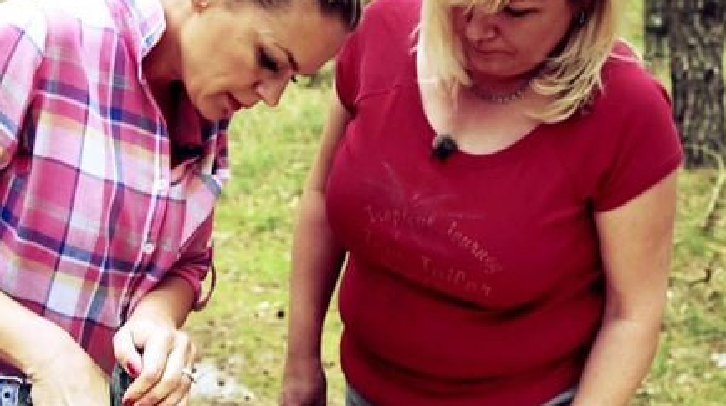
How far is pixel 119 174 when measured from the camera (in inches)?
75.6

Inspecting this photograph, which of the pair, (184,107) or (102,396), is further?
(184,107)

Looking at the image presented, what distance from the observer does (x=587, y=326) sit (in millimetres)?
2364

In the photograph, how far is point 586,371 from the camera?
234 cm

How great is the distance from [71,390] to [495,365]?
943 millimetres

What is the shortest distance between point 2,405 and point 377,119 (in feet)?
3.32

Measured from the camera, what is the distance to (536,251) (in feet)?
7.36

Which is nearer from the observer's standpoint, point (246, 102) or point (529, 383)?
point (246, 102)

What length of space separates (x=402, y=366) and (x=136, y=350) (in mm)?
810

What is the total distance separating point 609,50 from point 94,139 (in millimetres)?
937

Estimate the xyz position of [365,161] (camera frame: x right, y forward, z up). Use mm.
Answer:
(5, 2387, 80)

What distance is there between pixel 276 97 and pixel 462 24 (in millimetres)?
445

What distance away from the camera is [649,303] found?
229cm

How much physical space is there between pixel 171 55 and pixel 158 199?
0.75 ft

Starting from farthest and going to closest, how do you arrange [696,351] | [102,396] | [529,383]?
[696,351], [529,383], [102,396]

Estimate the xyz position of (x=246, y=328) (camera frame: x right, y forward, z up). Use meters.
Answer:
(-0.59, 6.36, -0.64)

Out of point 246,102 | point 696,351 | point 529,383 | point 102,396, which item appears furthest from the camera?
point 696,351

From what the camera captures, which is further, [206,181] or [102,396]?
[206,181]

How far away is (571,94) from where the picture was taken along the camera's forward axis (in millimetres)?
2218

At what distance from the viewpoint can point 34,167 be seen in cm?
186

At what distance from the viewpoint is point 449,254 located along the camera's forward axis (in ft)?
7.46

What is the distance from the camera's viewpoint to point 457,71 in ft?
7.60

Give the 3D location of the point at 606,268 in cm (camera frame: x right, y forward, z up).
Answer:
(45, 230, -12)
